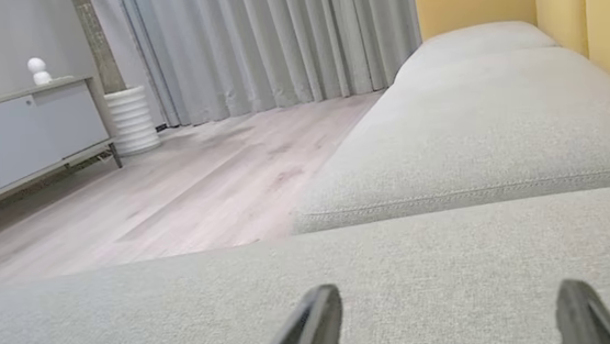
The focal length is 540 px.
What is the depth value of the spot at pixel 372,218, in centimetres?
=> 67.7 cm
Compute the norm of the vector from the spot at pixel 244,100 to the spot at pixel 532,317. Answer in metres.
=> 4.013 m
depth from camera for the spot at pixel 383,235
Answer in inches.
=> 17.9 in
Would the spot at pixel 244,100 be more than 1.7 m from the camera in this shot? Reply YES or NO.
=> YES
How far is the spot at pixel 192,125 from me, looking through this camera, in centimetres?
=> 431.9 cm
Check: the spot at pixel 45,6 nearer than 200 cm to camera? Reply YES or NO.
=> NO
